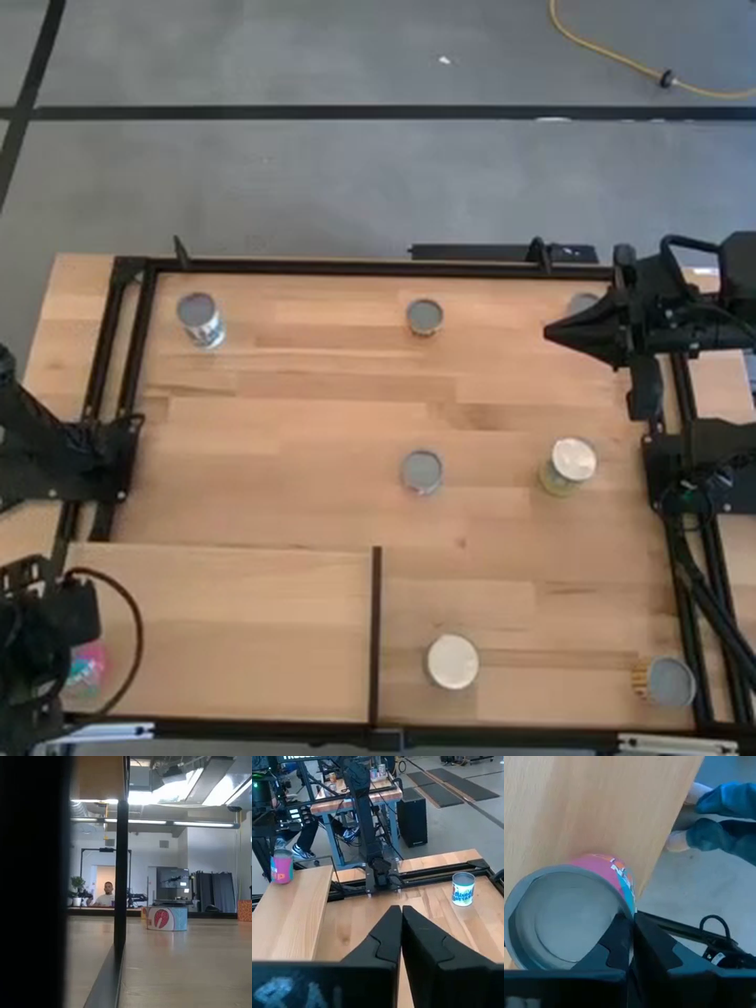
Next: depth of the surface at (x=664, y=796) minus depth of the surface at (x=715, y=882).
-125.7 cm
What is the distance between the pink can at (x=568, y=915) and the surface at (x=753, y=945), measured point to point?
194.9 cm
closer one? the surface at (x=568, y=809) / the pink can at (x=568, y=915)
the pink can at (x=568, y=915)
